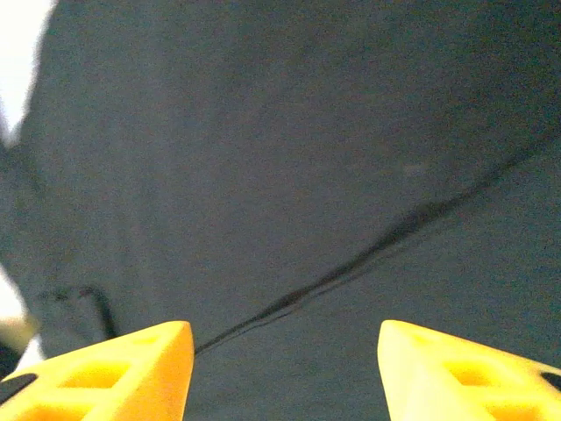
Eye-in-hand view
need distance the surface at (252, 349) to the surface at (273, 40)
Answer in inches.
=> 8
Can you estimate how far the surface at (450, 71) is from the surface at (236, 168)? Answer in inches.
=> 5
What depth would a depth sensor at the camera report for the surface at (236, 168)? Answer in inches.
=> 8
